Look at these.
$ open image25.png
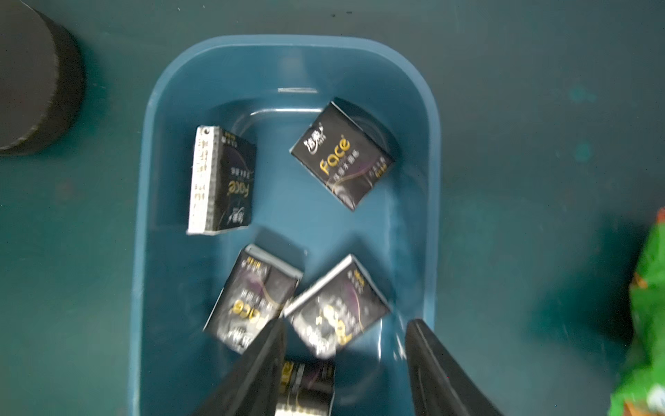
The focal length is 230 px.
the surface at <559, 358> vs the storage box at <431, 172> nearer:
storage box at <431, 172>
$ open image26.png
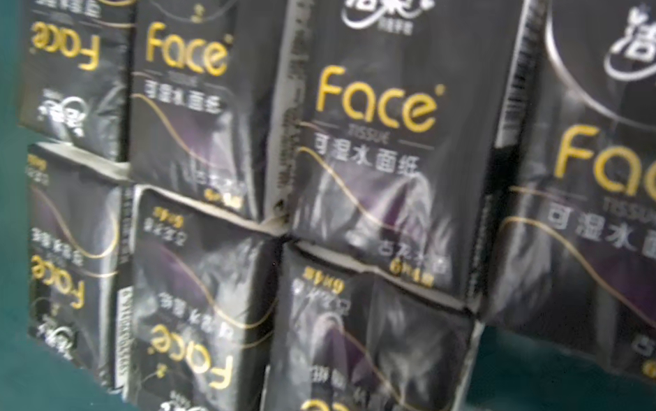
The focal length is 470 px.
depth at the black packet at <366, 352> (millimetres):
105
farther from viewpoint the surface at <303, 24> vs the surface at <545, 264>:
surface at <303, 24>
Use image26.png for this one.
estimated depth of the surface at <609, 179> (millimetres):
76
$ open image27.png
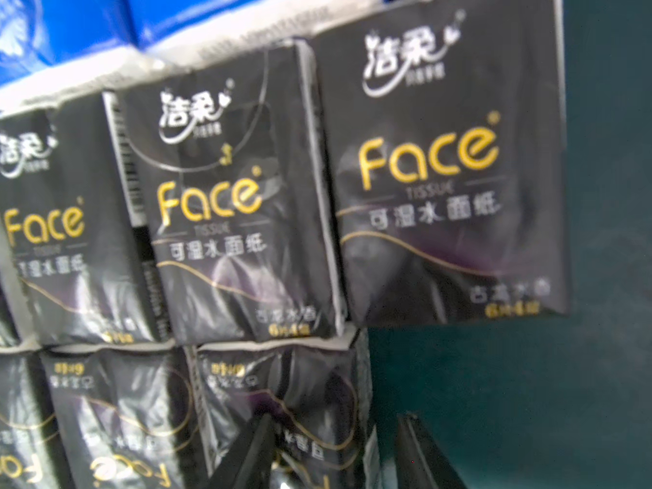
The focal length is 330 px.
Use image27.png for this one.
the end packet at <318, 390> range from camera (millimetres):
79
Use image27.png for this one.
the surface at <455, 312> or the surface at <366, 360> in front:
surface at <455, 312>
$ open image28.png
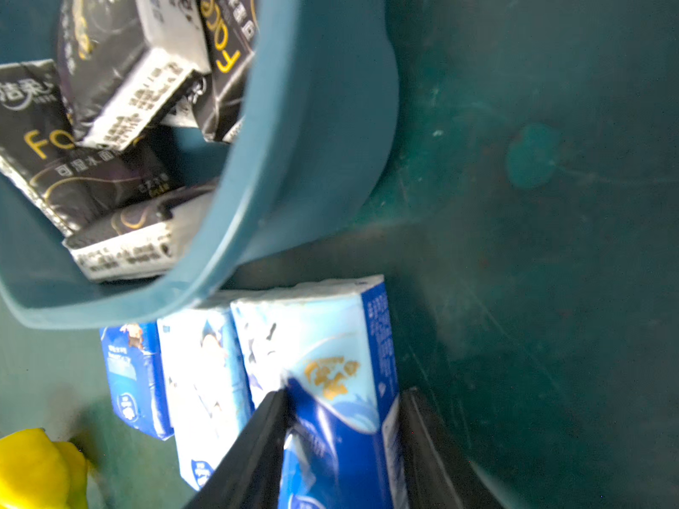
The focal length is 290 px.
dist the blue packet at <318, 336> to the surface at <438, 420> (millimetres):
39
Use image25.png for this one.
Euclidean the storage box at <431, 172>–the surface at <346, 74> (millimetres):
85
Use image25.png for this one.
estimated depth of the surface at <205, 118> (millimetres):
165
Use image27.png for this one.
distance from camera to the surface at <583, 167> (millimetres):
82
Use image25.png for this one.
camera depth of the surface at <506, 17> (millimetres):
198
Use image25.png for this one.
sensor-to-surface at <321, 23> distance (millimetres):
204
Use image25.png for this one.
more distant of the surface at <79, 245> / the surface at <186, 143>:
surface at <79, 245>
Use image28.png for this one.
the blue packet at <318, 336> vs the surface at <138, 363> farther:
surface at <138, 363>
